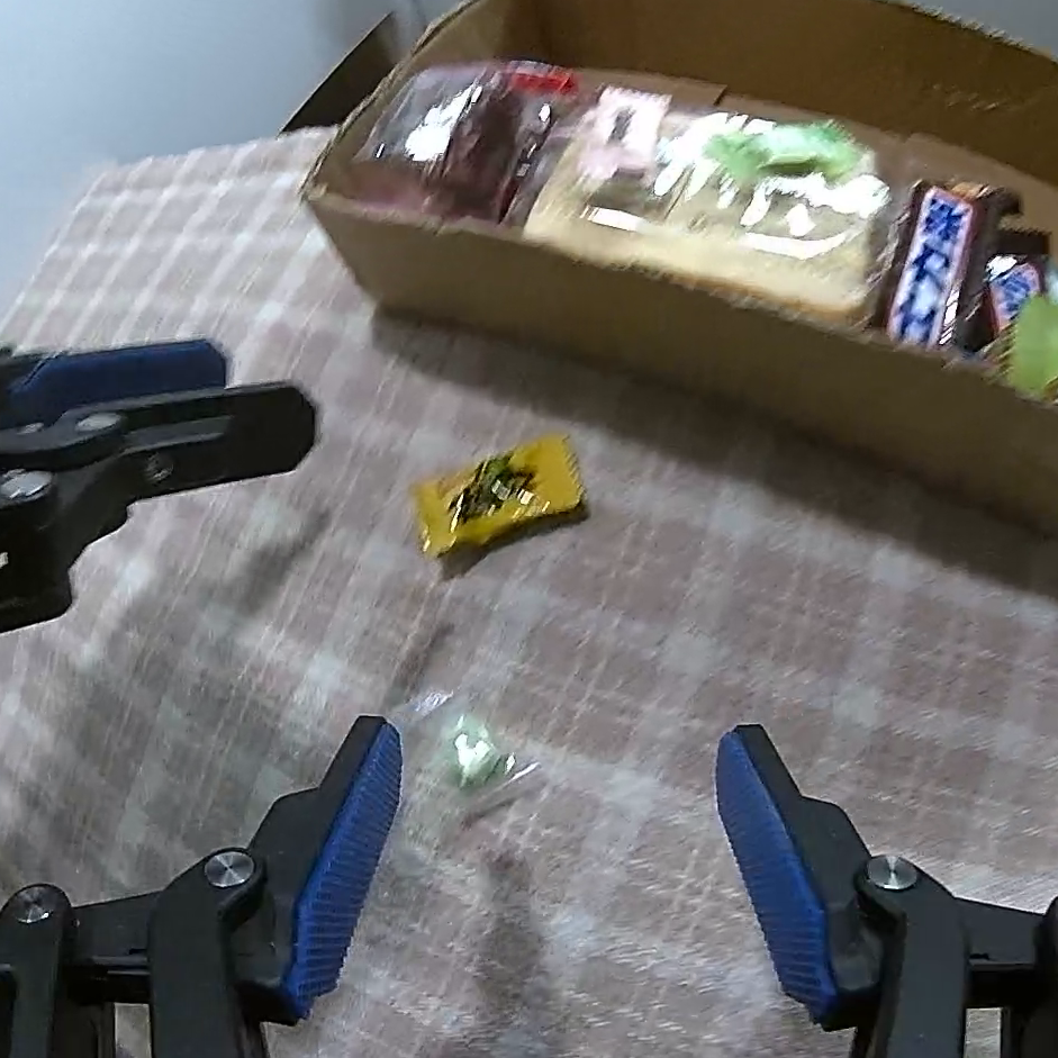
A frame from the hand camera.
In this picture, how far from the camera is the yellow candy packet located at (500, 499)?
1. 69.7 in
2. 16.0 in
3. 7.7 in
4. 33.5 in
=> 3
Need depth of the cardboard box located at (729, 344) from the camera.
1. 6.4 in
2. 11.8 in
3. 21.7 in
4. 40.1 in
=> 1
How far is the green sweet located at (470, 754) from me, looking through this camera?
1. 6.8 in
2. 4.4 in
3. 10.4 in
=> 1
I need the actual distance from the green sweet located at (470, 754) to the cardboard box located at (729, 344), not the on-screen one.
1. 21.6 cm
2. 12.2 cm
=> 2
